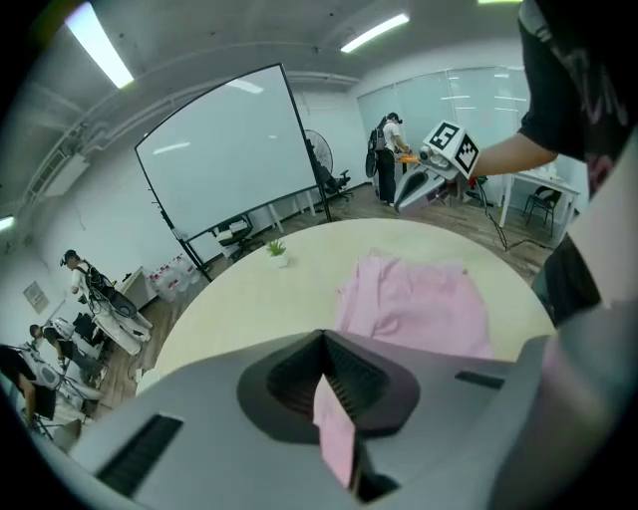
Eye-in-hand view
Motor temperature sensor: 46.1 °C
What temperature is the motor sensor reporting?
The motor temperature sensor reports 46.1 °C.

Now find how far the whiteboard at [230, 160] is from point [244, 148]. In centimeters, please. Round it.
12 cm

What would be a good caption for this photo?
Handling pink cloth with grippers at a round table in a busy workroom.

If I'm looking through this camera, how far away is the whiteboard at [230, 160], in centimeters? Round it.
80 cm

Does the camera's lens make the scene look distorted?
Yes, it is a wide fisheye-style view with curved lines and dark corners.

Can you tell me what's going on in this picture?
A gripper holds a bit of pink fabric over a pale round table with a small potted plant, while a person nearby holds another gripper with black-and-white markers and other people work around the room.

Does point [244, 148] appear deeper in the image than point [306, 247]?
yes

